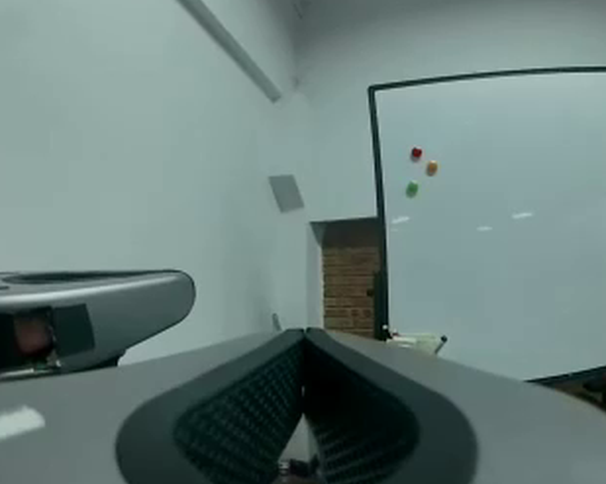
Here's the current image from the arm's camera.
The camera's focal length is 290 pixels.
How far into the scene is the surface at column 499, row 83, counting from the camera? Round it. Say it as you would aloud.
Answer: sixty-nine centimetres
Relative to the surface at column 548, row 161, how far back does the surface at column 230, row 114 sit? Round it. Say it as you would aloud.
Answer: fifty-six centimetres
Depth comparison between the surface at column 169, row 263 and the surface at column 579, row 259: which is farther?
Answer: the surface at column 169, row 263
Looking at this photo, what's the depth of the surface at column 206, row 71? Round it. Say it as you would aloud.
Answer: one hundred five centimetres
